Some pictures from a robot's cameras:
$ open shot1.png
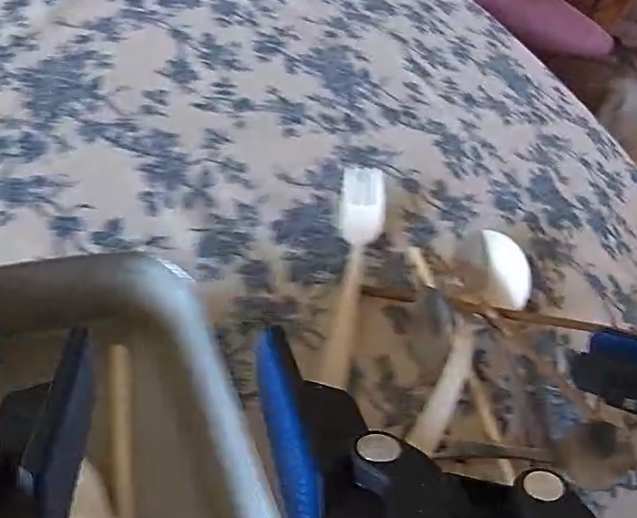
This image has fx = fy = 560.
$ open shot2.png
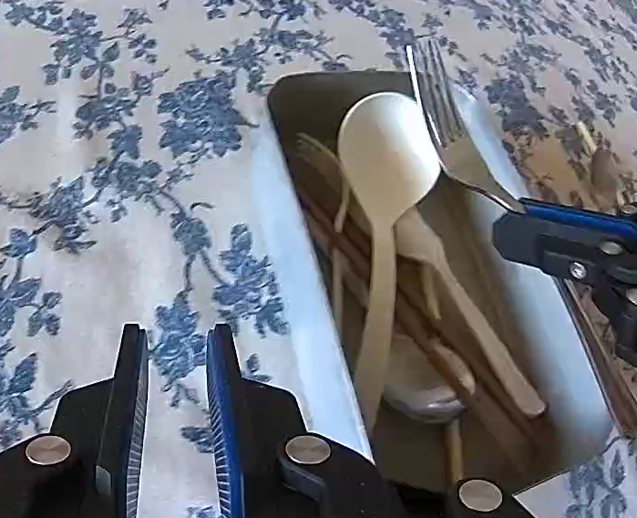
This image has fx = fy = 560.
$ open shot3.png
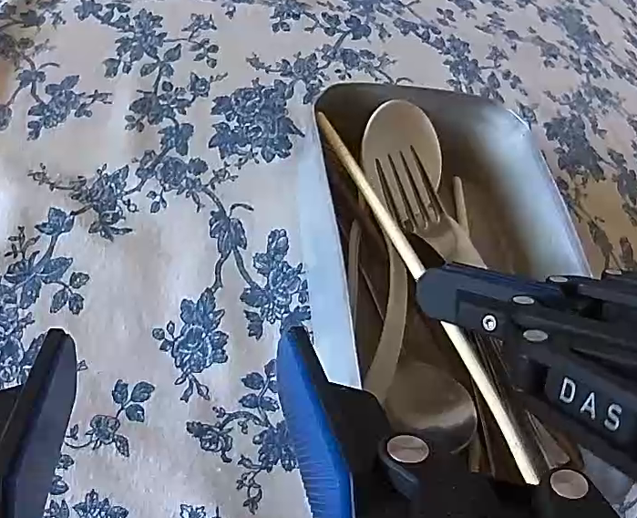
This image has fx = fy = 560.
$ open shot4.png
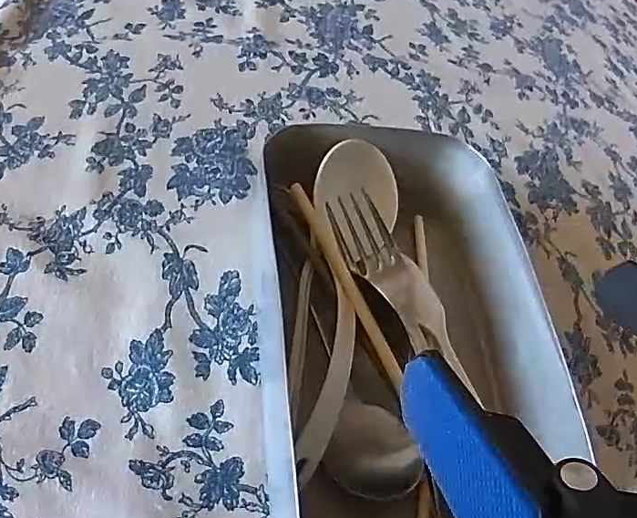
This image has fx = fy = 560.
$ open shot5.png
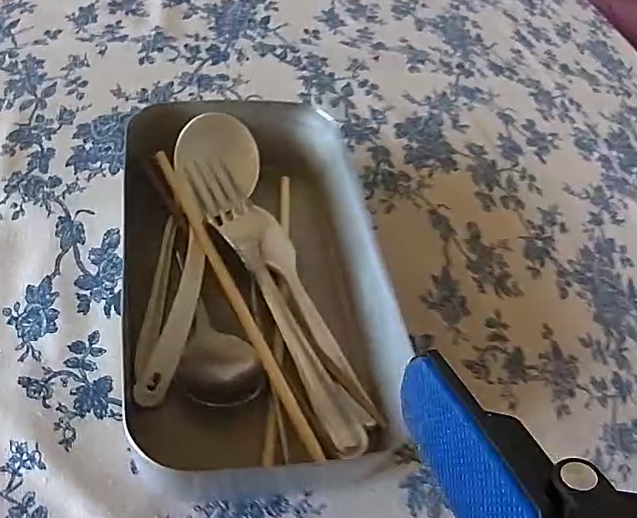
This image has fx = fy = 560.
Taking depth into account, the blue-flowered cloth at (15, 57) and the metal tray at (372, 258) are 13.0 inches apart.
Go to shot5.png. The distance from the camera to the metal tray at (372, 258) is 11.0 inches.
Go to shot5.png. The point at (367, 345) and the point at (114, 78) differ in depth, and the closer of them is the point at (367, 345).
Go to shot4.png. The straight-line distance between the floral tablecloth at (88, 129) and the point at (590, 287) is 12.9 inches.
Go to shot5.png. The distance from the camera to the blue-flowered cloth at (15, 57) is 15.1 inches.
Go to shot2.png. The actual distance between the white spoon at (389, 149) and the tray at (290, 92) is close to 2.3 inches.
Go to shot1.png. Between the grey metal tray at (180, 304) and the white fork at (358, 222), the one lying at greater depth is the white fork.
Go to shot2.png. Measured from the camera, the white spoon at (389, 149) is 11.0 inches away.
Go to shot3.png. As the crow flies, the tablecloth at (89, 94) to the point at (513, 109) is 11.4 inches.
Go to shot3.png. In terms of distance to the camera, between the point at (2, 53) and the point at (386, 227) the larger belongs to the point at (2, 53).
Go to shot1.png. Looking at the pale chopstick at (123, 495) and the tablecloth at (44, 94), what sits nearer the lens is the pale chopstick.
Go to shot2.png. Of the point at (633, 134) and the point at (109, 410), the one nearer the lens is the point at (109, 410).
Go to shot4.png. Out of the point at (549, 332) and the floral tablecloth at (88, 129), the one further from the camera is the floral tablecloth at (88, 129).
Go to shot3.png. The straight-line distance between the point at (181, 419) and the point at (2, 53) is 10.3 inches.
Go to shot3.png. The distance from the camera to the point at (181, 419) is 8.4 inches.
